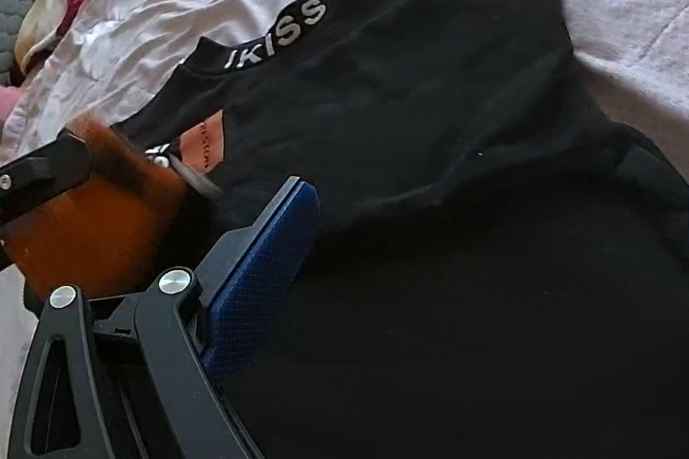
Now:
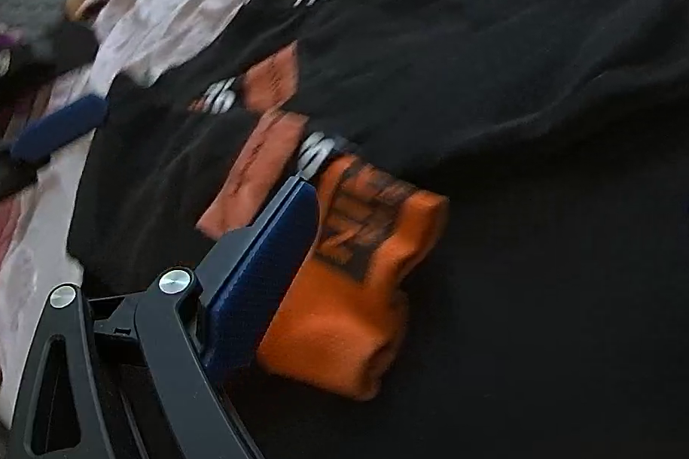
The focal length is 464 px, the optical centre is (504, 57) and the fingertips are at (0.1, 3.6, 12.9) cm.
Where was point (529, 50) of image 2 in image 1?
[430, 121]
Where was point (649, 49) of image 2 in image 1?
[536, 122]
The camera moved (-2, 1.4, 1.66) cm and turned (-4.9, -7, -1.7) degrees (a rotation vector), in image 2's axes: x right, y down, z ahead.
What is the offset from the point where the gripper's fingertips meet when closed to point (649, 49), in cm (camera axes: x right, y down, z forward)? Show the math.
Match in image 1: (536, 122)
Lens distortion: too large to triangulate
Depth by eye ~ 16.7 cm
Right of the camera ~ 5.4 cm
Down from the camera ~ -0.3 cm
Offset = (right, down, depth) - fingertips = (5.4, -0.3, 16.7) - (0.1, 3.6, 12.9) = (5.3, -3.9, 3.8) cm
Would the fingertips close on that exact spot? no
